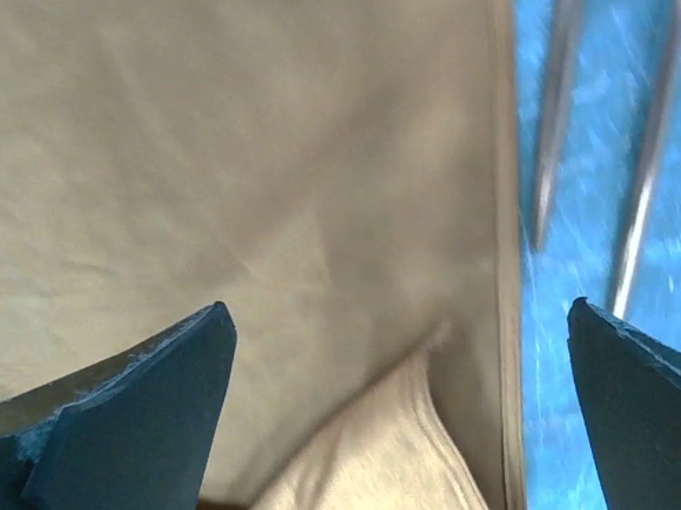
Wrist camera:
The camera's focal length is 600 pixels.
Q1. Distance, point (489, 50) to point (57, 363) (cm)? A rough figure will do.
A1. 19

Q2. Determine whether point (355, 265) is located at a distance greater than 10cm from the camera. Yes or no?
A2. Yes

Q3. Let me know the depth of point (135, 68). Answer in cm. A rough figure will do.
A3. 21

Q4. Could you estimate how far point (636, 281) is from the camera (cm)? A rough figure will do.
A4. 21

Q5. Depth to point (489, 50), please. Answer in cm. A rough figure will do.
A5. 20

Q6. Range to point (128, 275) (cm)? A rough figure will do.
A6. 22

